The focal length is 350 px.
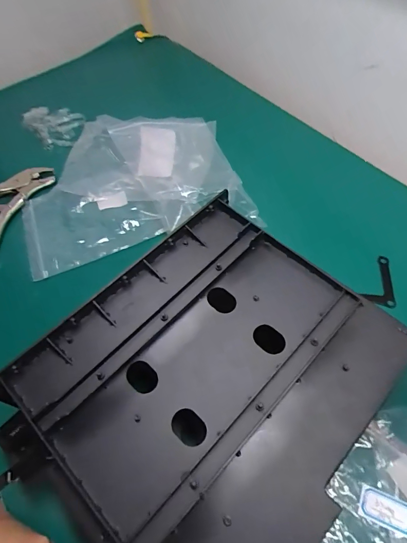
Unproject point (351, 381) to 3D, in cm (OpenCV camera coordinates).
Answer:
(14.0, 10.4, 33.2)

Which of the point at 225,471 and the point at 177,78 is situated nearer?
the point at 225,471

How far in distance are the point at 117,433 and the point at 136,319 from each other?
0.383 ft

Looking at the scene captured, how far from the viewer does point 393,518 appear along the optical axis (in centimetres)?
34.4

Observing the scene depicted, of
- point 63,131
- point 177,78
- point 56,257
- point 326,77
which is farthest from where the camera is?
point 326,77

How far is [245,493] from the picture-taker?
0.957ft

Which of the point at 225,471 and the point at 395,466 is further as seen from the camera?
the point at 395,466

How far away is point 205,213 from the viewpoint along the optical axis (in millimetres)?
444

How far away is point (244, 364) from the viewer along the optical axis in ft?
1.136

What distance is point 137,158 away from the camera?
23.56 inches

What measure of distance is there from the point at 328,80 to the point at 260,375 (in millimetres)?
984

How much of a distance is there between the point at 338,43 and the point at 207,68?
31.0 cm

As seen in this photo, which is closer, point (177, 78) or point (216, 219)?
point (216, 219)

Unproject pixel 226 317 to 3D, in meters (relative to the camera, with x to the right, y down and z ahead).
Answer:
(0.025, 0.049, 0.378)

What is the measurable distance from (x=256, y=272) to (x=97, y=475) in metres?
0.255

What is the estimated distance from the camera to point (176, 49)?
0.862m

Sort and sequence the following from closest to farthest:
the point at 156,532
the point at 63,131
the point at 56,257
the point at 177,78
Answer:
the point at 156,532 < the point at 56,257 < the point at 63,131 < the point at 177,78

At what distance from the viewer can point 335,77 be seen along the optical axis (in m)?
0.980

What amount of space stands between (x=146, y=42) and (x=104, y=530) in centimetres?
98.9

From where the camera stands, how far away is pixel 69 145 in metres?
0.699

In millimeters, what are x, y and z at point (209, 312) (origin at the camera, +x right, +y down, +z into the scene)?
(6, 45, 384)

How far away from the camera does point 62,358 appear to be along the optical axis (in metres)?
0.364

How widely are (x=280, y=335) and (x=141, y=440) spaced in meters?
0.167
